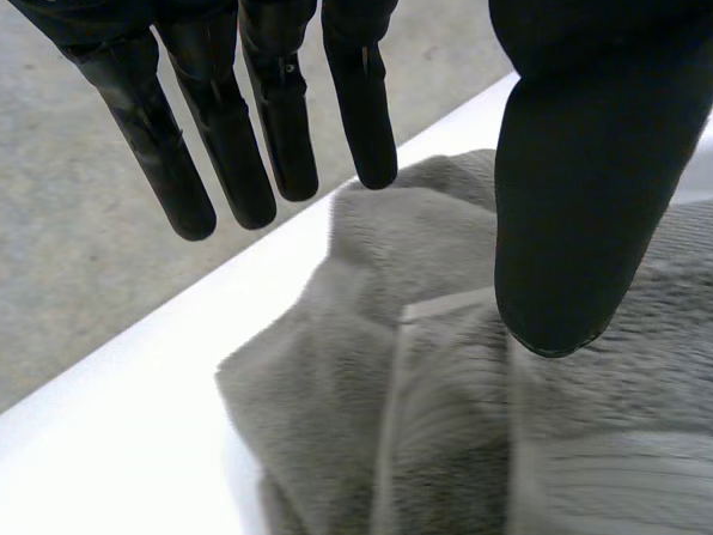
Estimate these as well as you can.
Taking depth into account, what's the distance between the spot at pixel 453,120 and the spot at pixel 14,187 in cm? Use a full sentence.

A string stretched from the spot at pixel 453,120 to the spot at pixel 14,187 would measure 62.7cm.

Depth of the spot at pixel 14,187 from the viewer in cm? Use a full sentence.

The distance between the lens and the spot at pixel 14,187 is 54.4cm.

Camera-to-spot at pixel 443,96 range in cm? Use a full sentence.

Along the camera's viewing axis, the spot at pixel 443,96 is 84.3cm out.

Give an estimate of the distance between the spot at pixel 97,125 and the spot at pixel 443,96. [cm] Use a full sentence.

The spot at pixel 97,125 and the spot at pixel 443,96 sit about 55.8cm from each other.

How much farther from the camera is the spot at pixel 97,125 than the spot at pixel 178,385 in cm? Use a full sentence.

The depth gap between the spot at pixel 178,385 and the farther spot at pixel 97,125 is 19.2cm.

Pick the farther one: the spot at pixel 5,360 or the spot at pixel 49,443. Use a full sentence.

Checking the spot at pixel 5,360 against the spot at pixel 49,443, the farther from the camera turns out to be the spot at pixel 5,360.

